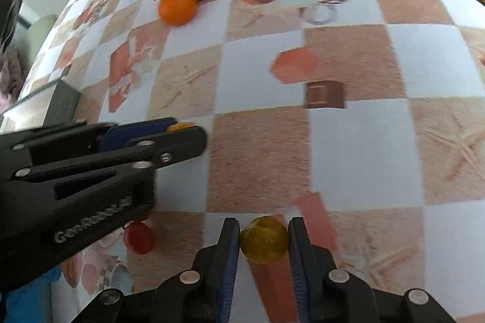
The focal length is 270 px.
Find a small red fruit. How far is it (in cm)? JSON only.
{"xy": [139, 240], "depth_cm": 15.1}
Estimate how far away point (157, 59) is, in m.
0.220
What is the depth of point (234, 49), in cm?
19.5
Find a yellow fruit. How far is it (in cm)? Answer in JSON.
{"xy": [265, 240], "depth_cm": 11.1}
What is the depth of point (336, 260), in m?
0.130
